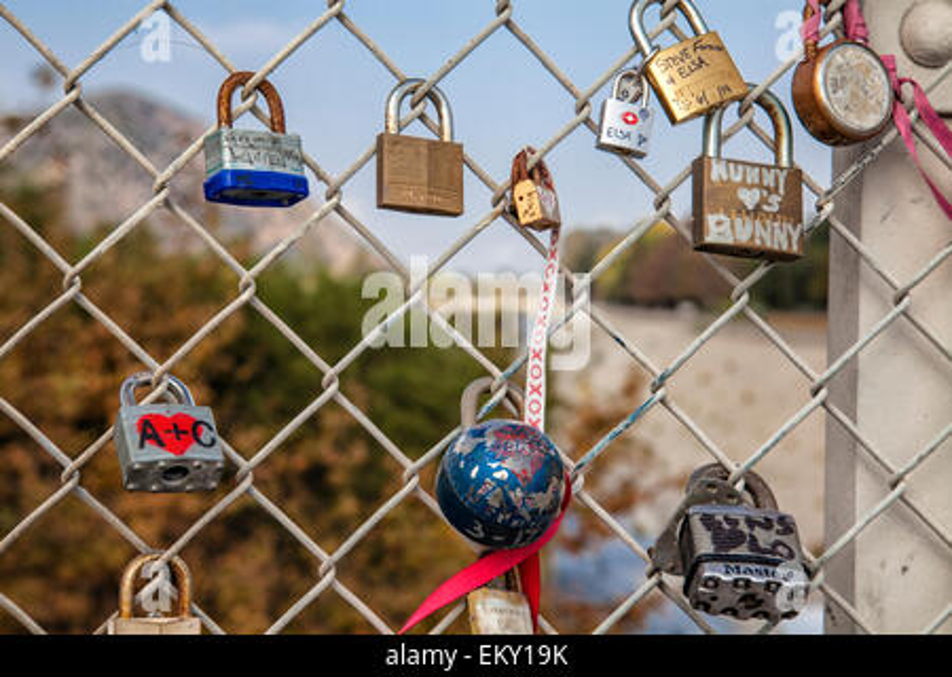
> Tell me the distance between the silver padlock at (735, 549) and the red ribbon at (496, 570). Roughly is fine.
around 10 cm
> Estimate the camera's range to the red ribbon at (496, 570). Roughly is fine.
around 69 cm
> How far from the round padlock at (500, 477) is the padlock at (749, 195)? Roughly is fine.
around 17 cm
> From the spot at pixel (902, 549), how far is the spot at pixel (718, 242)? Roughly is fine.
around 17 cm
> I'd like the distance from the camera to the padlock at (749, 195). Roughly is fine.
around 73 cm
